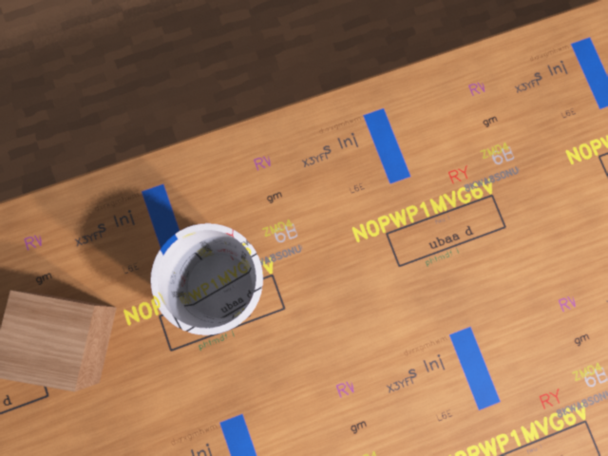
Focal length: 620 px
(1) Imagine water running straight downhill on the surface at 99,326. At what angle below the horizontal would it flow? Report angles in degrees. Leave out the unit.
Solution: 90
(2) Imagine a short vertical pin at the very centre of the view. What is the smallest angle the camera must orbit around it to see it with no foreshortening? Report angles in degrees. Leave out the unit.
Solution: 81
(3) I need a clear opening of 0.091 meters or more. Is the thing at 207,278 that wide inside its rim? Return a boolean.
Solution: false
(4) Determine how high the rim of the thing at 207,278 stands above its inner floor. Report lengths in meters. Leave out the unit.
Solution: 0.072
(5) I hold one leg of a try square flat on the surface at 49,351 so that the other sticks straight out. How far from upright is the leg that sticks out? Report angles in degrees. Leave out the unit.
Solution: 0
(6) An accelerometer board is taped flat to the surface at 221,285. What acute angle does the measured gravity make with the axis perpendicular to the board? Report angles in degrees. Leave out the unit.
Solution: 0
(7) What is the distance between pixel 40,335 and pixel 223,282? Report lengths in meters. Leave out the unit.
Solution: 0.111
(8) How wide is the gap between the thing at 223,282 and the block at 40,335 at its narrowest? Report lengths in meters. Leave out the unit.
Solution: 0.040
